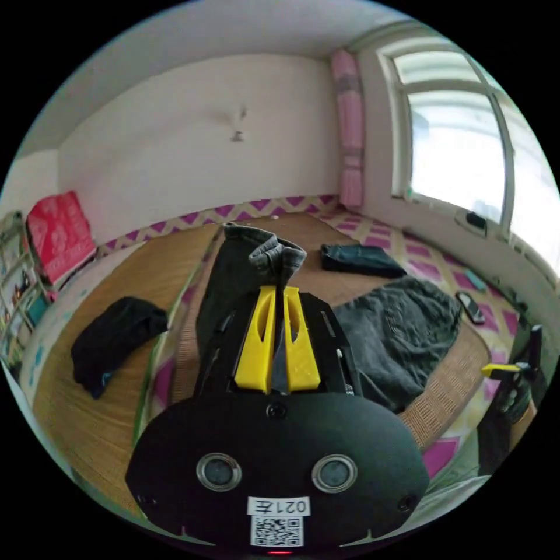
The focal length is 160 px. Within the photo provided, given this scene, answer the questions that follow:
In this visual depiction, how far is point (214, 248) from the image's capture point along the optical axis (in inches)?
42.62

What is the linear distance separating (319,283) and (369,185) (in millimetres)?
1584

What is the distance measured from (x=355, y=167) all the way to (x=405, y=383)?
2.02 metres

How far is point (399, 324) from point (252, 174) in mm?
1928

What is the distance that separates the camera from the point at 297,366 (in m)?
0.07

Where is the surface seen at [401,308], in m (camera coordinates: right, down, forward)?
(0.378, 0.080, 0.447)

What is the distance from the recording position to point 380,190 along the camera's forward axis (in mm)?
1367

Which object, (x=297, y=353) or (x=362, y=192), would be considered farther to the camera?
(x=362, y=192)

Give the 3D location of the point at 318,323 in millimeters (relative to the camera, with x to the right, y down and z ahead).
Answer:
(19, 22, 88)

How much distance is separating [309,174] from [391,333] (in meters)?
1.98

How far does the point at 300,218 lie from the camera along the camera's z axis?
63.71 inches

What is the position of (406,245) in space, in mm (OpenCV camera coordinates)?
(884, -278, 972)

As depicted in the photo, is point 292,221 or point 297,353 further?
point 292,221

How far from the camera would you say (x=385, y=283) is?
60.0 centimetres

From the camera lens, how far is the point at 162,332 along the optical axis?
1.450 ft

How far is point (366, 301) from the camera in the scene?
0.50 meters

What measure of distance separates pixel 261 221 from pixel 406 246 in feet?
4.36

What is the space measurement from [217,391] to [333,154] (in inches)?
92.23

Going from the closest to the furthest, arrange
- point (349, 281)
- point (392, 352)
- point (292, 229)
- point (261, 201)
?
point (392, 352) → point (349, 281) → point (292, 229) → point (261, 201)

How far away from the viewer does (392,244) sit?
0.99m

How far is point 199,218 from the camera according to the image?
1.71m

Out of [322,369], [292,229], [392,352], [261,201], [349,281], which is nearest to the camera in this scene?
[322,369]

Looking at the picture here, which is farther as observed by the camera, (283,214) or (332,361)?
(283,214)
